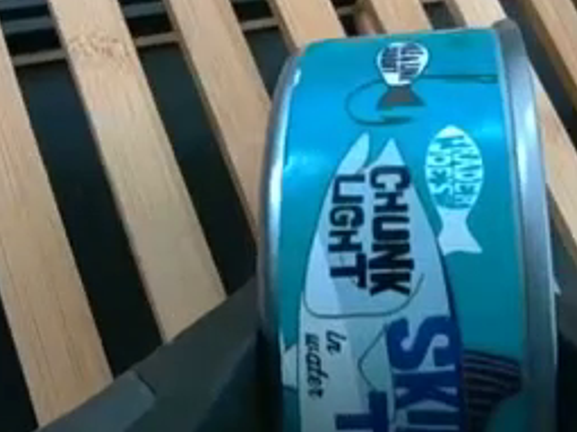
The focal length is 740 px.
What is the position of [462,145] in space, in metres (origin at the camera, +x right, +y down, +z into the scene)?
(0.020, -0.008, 0.083)

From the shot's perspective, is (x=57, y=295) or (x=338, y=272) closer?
(x=338, y=272)

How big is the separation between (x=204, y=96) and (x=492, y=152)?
0.332 ft

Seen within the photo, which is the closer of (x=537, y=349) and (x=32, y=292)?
(x=537, y=349)

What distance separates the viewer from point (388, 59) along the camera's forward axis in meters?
0.093

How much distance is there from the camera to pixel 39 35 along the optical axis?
0.345 m

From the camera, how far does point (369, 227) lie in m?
0.082

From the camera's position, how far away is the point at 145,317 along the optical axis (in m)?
0.321

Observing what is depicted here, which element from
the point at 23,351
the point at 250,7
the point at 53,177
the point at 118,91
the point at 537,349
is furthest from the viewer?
the point at 250,7

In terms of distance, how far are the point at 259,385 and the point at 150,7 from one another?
30.6 centimetres

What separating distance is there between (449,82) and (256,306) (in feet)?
0.122

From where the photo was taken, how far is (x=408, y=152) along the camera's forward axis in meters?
0.084

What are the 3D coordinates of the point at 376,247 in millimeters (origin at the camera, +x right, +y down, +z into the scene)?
(10, 3, 82)

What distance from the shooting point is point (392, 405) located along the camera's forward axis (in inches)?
3.19

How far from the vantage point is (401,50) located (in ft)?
0.310

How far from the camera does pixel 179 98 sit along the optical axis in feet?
1.183

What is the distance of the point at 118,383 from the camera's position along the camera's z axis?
0.238 ft

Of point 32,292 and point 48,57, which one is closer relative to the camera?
point 32,292

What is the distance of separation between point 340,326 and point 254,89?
103 millimetres

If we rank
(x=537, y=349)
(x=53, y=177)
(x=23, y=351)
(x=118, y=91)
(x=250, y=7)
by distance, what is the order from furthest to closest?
(x=250, y=7) > (x=53, y=177) > (x=118, y=91) > (x=23, y=351) > (x=537, y=349)

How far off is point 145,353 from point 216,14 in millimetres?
181

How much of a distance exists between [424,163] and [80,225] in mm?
267

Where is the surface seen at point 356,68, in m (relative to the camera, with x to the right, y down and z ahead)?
(0.009, -0.019, 0.093)
